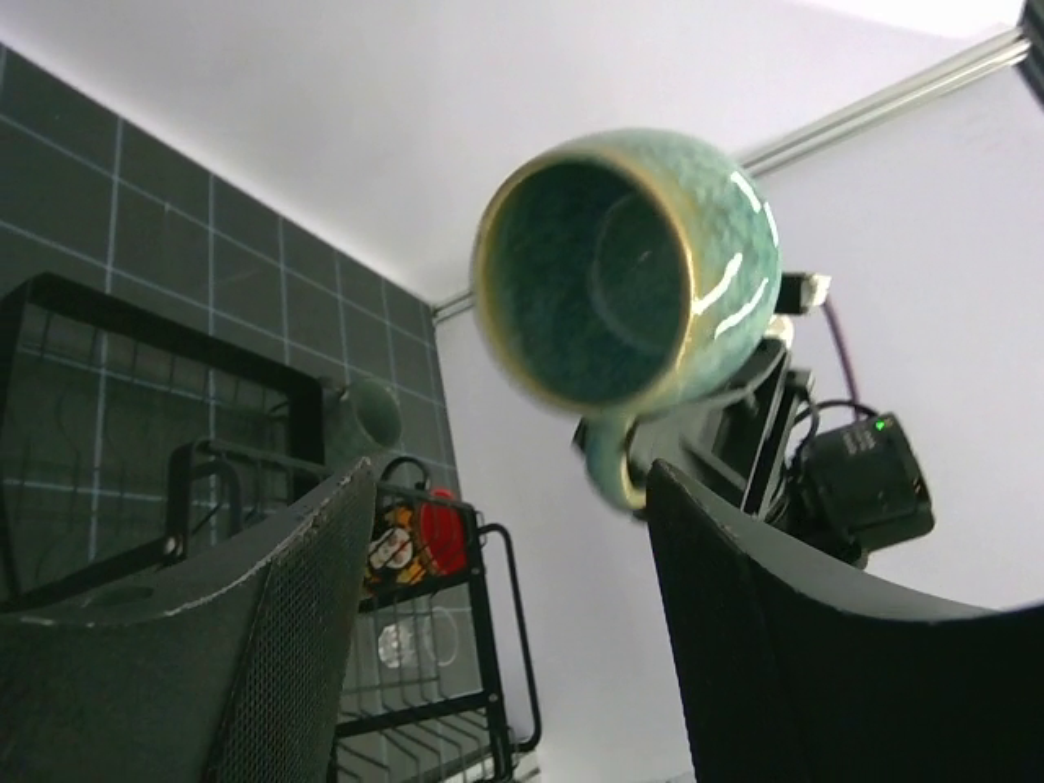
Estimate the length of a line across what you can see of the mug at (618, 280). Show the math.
True size: about 10.4 cm
Edge pixels: (537, 395), (712, 148)
Apparent size = sqrt((712 - 537)^2 + (395 - 148)^2) = 303 px
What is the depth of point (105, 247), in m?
0.594
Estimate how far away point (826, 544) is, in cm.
36.6
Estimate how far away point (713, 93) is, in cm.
83.9
